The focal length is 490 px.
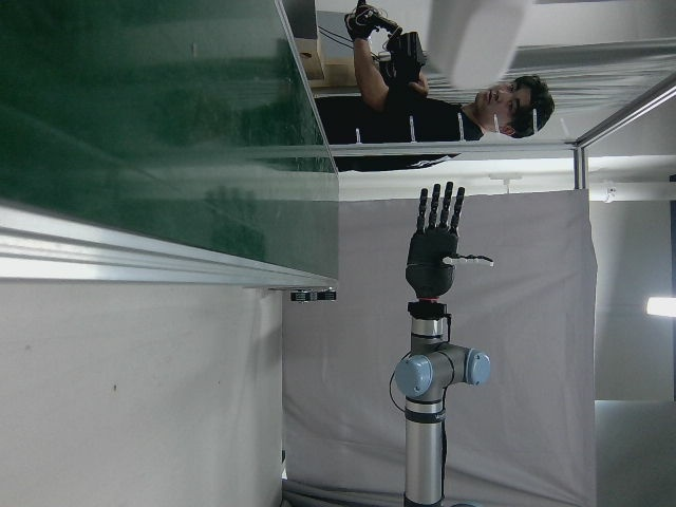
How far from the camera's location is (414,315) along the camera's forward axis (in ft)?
3.745

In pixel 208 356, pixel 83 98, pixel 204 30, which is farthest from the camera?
pixel 208 356

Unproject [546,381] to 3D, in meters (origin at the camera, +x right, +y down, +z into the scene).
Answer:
(0.618, 0.383, 1.453)

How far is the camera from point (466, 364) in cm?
105.3

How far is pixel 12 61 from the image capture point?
0.413 ft

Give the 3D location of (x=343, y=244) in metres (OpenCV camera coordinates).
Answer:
(0.014, -0.029, 1.563)

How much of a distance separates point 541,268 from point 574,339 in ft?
0.752

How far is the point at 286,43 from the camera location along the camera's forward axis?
51.3 centimetres

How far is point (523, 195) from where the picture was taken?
59.49 inches

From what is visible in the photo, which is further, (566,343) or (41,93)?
(566,343)

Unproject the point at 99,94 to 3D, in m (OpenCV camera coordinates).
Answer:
(-0.082, -0.054, 0.166)

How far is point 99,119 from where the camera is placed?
166 millimetres

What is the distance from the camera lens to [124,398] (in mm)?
577

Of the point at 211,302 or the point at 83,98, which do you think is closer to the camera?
the point at 83,98

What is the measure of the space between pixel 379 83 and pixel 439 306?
0.889 meters

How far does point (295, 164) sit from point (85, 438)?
373 mm

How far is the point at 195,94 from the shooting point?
0.254m

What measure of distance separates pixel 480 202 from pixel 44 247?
1491mm

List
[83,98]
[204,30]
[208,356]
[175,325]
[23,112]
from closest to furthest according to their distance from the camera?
[23,112], [83,98], [204,30], [175,325], [208,356]

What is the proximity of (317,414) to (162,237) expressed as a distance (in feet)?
4.653

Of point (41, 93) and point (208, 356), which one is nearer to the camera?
point (41, 93)

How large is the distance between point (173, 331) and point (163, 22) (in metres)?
0.574

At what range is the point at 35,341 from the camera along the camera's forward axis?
0.428 meters
